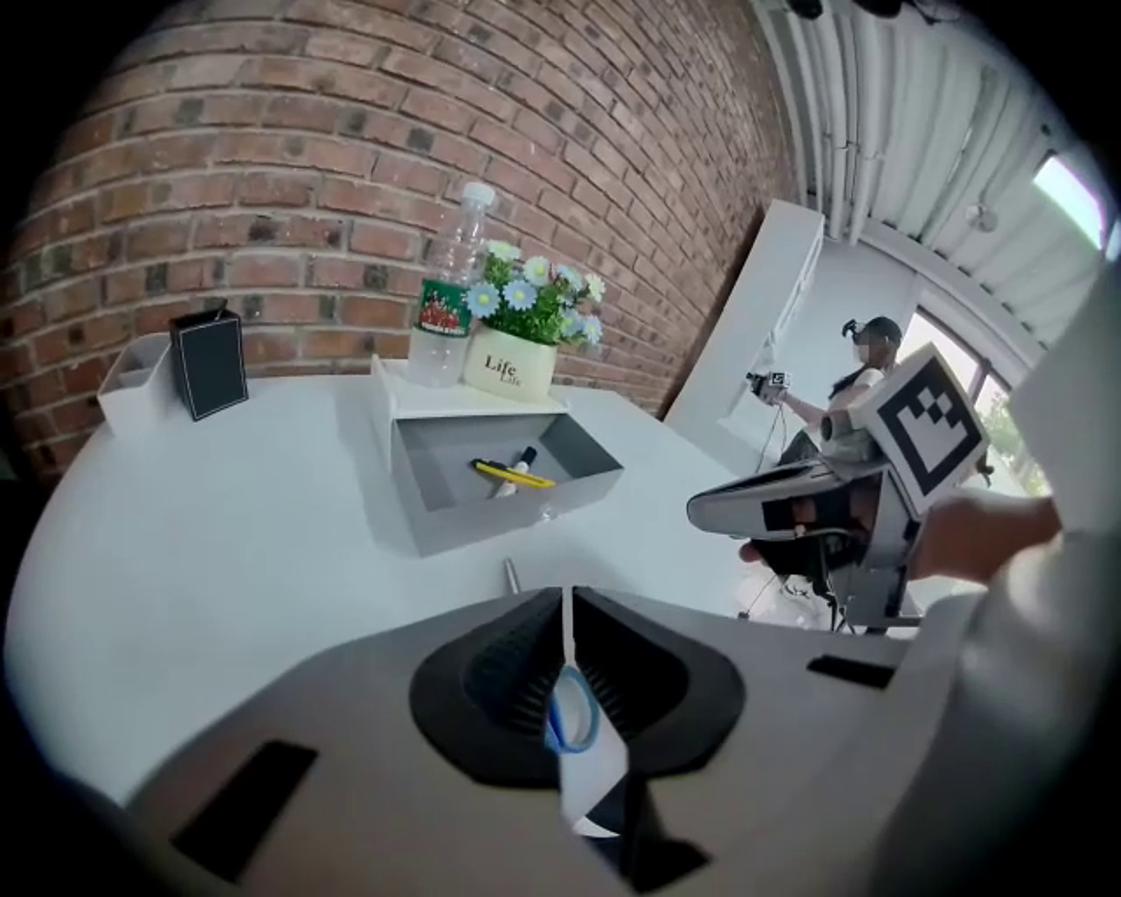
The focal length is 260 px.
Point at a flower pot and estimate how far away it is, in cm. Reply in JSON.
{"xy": [508, 365], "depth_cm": 30.9}
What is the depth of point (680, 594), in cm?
25.7
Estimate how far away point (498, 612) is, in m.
0.08
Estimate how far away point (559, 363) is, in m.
0.72
